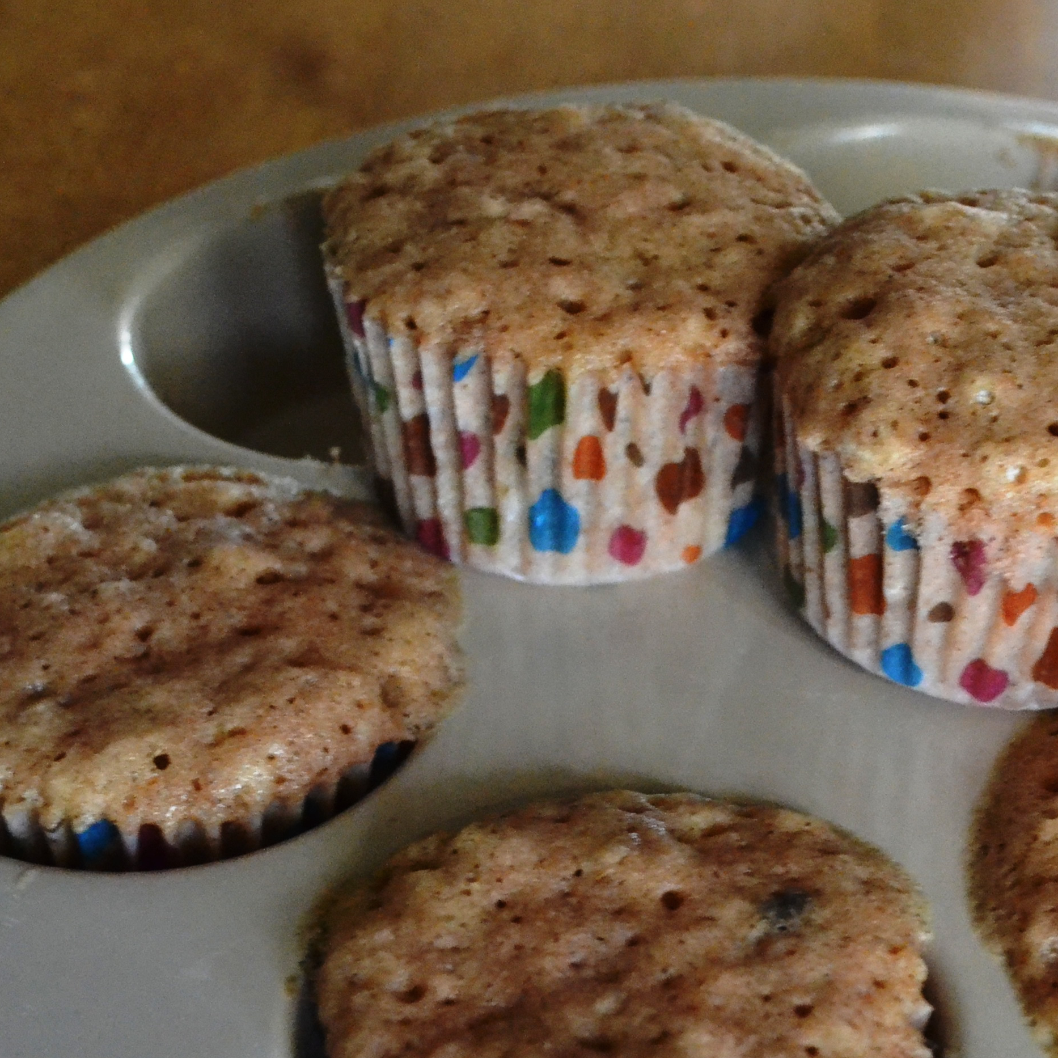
- the colorful patterned paper liner located at (140, 839) distance from lens: 0.330 m
- the muffin in paper liner located at (621, 1032) to the colorful patterned paper liner located at (140, 839) dist: 0.070 m
